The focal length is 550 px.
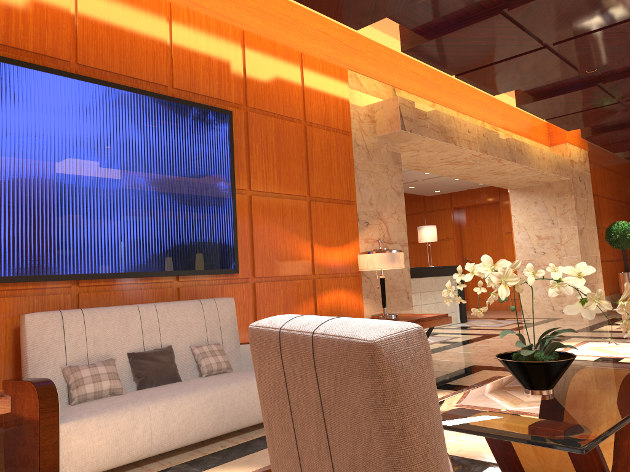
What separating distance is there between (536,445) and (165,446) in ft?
7.61

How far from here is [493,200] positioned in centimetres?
1345

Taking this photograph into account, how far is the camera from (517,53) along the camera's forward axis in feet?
18.9

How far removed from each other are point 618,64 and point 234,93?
465 cm

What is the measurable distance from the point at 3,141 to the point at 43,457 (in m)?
1.93

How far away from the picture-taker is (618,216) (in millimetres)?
14504

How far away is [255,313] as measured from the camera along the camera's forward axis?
4898mm

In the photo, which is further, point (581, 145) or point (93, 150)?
point (581, 145)

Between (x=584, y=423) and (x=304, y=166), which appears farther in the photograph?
(x=304, y=166)

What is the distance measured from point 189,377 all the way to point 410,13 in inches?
142

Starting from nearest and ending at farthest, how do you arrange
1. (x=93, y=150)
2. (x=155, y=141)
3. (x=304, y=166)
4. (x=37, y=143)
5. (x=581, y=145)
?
1. (x=37, y=143)
2. (x=93, y=150)
3. (x=155, y=141)
4. (x=304, y=166)
5. (x=581, y=145)

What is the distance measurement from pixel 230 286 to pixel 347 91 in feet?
9.24

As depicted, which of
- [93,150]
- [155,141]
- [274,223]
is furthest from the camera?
[274,223]

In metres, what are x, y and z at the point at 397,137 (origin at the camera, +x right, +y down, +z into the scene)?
(1.03, -0.96, 6.79)

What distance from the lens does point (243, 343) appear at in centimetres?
431

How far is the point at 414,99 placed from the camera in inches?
295

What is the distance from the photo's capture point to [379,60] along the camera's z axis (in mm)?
6922

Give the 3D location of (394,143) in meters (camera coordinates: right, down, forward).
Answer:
(1.01, -0.91, 6.97)

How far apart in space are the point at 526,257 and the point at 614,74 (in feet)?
17.9

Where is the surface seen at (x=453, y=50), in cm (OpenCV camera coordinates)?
(142, -168, 558)

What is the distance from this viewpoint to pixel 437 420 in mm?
884

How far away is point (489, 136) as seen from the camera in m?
8.30

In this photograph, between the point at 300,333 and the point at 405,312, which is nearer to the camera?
the point at 300,333
